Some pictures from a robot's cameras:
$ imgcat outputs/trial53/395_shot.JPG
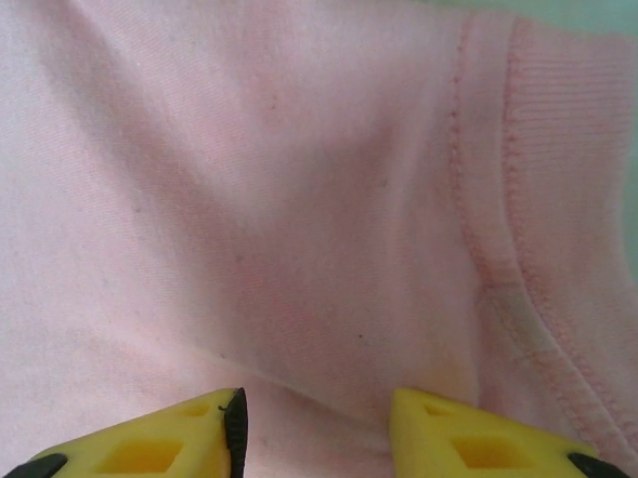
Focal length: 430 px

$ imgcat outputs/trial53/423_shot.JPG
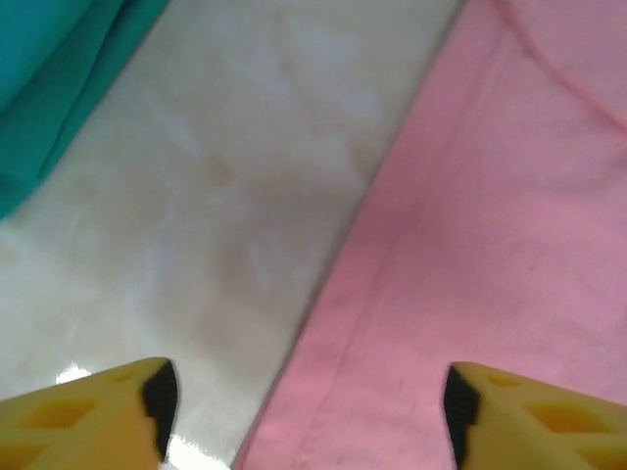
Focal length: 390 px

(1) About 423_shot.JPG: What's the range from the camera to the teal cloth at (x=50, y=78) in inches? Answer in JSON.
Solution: {"answer_in": 4.2}
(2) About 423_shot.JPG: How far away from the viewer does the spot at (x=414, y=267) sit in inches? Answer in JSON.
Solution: {"answer_in": 5.5}
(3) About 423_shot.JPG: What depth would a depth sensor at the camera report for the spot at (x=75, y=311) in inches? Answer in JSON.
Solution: {"answer_in": 5.1}
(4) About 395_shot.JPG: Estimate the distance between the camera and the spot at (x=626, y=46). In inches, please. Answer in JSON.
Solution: {"answer_in": 3.3}
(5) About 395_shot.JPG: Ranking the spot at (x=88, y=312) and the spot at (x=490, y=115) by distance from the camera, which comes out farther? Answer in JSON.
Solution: {"answer": "spot at (x=88, y=312)"}
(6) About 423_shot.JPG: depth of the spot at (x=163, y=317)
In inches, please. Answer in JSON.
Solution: {"answer_in": 5.2}
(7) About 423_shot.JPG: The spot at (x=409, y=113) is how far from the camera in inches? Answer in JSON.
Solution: {"answer_in": 5.5}
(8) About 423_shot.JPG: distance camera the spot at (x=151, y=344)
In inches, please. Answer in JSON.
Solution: {"answer_in": 5.2}
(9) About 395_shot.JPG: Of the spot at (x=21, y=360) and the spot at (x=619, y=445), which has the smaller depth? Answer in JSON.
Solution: {"answer": "spot at (x=619, y=445)"}
